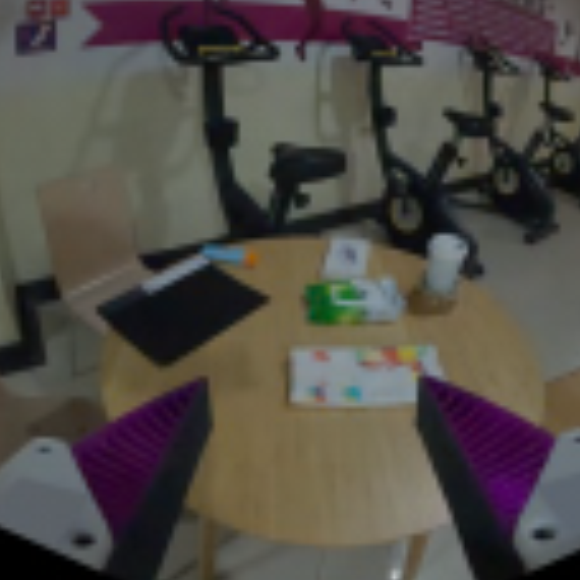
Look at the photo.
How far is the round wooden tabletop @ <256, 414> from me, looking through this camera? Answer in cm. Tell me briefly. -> The depth of the round wooden tabletop @ <256, 414> is 73.5 centimetres.
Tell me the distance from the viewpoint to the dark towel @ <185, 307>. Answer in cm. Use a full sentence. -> In camera coordinates, the dark towel @ <185, 307> has a depth of 96.2 centimetres.
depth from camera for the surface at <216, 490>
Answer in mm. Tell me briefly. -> The surface at <216, 490> sits 600 millimetres from the camera.
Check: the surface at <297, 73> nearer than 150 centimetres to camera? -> No.
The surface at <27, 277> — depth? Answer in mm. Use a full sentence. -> The surface at <27, 277> lies at roughly 2158 millimetres from the camera.
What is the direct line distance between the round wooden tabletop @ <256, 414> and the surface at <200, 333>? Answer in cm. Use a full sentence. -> In the real scene, the round wooden tabletop @ <256, 414> and the surface at <200, 333> are separated by 23.8 centimetres, point to point.
